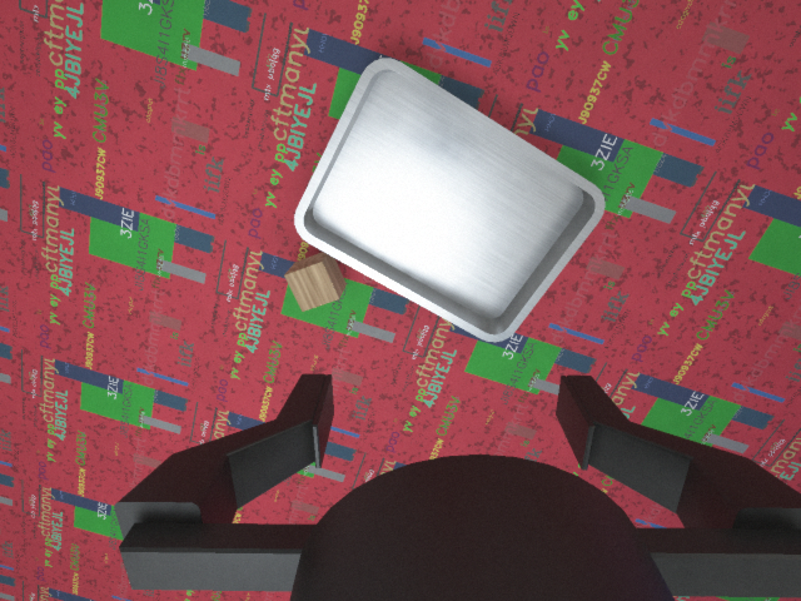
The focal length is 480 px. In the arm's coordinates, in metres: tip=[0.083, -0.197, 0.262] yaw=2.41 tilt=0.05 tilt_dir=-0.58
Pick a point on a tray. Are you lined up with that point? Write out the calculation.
Tray: at (444, 203)
Going straight down, the gripper lands at: (439, 189)
Error right in the image: about 0.006 m
Error up in the image: about -0.012 m
Image right, in the arm's axes = (cos(yaw), sin(yaw)) = (cos(2.41), sin(2.41)) = (-0.744, 0.668)
Image up, in the arm's axes = (-sin(yaw), cos(yaw)) = (-0.668, -0.744)
Move = error right * image right + error up * image up = 0.006 * (-0.744, 0.668) + (-0.012) * (-0.668, -0.744) = (0.004, 0.013) m
Target = tip + move = (0.083, -0.197) + (0.004, 0.013) = (0.087, -0.184) m
Distance to move = sqrt(0.004^2 + 0.013^2) = 0.014 m
Lined up (within 0.02 m)? 0.014 < 0.02, so yes
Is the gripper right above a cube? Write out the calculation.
Cube: at (316, 281)
Going straight down, the gripper lands at: (439, 189)
Error right in the image: about -0.105 m
Error up in the image: about -0.074 m
Image right, in the arm's axes = (cos(yaw), sin(yaw)) = (cos(2.41), sin(2.41)) = (-0.744, 0.668)
Image up, in the arm's axes = (-sin(yaw), cos(yaw)) = (-0.668, -0.744)
Move = error right * image right + error up * image up = -0.105 * (-0.744, 0.668) + (-0.074) * (-0.668, -0.744) = (0.128, -0.015) m
Target = tip + move = (0.083, -0.197) + (0.128, -0.015) = (0.211, -0.212) m
Distance to move = sqrt(0.128^2 + (-0.015)^2) = 0.129 m
Lined up (within 0.02 m)? 0.129 >= 0.02, so no
